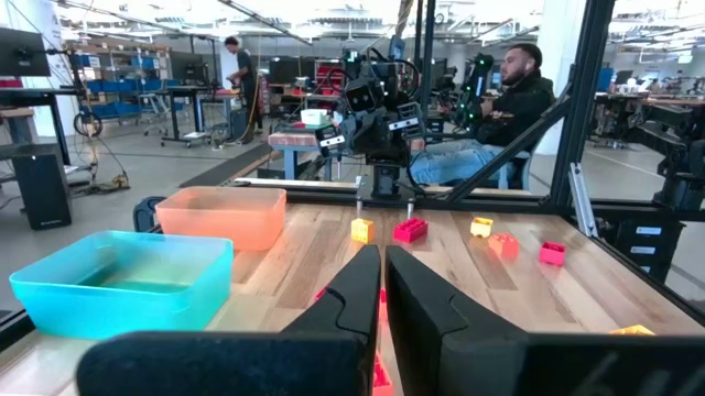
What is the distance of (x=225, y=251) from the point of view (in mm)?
409

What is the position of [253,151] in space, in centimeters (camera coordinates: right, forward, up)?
(-136.9, 485.5, 68.2)

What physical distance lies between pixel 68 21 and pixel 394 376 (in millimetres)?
5766

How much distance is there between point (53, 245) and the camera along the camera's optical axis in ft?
8.42

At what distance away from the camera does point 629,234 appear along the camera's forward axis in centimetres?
74.4

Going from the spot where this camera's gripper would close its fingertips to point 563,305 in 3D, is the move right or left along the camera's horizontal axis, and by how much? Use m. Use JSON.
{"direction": "right", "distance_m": 0.247}

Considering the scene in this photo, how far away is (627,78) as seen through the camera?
4.28m

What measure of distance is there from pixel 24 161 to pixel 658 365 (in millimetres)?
3680

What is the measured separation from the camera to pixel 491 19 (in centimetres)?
394.2

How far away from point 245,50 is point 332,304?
194.93 inches

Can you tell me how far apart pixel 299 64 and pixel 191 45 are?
144.3 cm

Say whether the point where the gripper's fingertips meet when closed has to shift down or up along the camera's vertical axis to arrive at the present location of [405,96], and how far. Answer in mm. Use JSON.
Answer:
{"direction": "up", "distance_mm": 208}

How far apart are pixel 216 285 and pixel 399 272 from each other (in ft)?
1.18

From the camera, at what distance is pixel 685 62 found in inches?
158.35

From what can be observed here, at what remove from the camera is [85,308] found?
34.0 cm

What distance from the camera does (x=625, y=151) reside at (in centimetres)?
474.3

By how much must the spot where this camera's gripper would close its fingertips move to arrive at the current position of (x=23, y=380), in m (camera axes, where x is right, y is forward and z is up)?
(-0.302, 0.203, -0.139)

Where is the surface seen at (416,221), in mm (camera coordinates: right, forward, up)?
(111, 636, -36)

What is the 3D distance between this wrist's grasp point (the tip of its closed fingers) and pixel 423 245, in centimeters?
49.8

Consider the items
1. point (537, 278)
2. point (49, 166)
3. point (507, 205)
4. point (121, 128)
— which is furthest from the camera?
point (121, 128)

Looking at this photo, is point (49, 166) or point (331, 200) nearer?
point (331, 200)

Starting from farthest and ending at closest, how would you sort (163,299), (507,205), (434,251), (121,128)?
(121,128) > (507,205) > (434,251) > (163,299)

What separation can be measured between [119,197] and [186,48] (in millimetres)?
2229

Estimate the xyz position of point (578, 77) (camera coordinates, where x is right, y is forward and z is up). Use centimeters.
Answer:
(41.5, 65.4, 22.9)

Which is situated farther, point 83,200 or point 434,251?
point 83,200

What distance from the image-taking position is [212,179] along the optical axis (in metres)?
3.69

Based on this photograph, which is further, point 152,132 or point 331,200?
point 152,132
